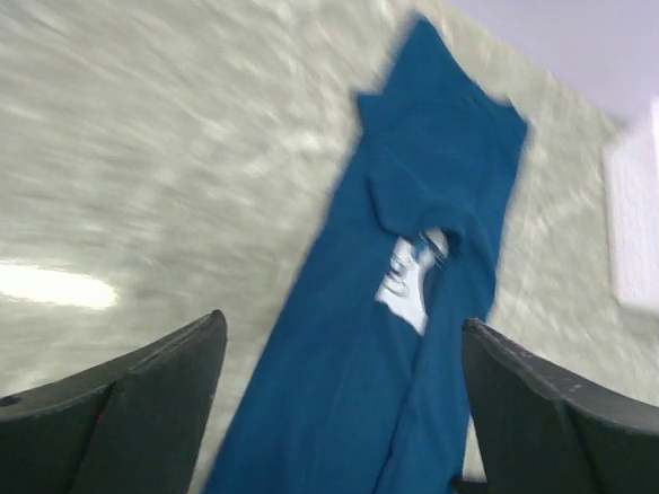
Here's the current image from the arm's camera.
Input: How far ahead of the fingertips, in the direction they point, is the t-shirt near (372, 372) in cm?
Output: 11.6 cm
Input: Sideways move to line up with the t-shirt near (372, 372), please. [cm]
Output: right by 1.7 cm
